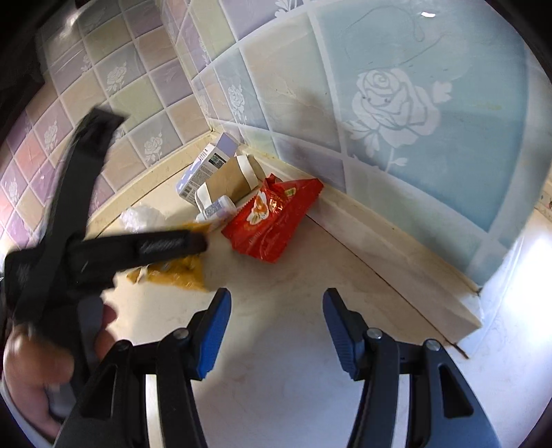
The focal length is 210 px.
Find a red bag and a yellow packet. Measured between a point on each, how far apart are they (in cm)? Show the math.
Red bag: at (261, 231), depth ≈ 17.4 cm
Yellow packet: at (183, 273), depth ≈ 17.0 cm
Difference across the image ≈ 7.9 cm
Depth difference = 17.4 - 17.0 = 0.4 cm
Distance = √(difference across the image² + depth difference²) = √(7.9² + 0.4²) = 7.9 cm
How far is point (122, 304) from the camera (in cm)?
20.3
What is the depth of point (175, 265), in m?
0.173
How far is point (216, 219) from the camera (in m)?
0.222
